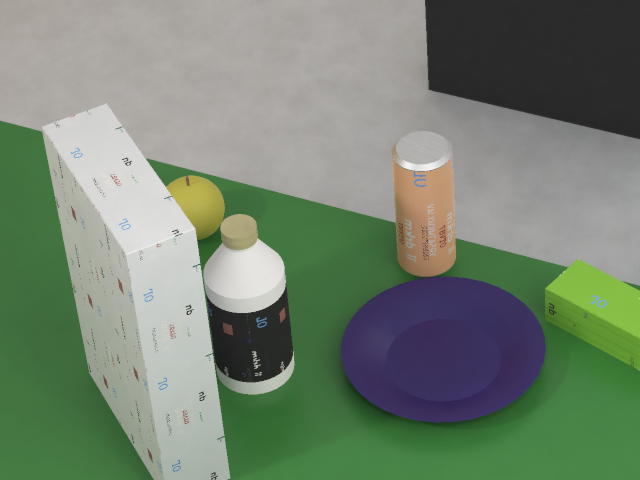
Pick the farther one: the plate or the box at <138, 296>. The plate.
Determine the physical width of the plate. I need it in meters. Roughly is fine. Approximately 0.2 m.
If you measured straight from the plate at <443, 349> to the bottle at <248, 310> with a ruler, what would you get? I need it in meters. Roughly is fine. Approximately 0.2 m.
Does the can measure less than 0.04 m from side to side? No.
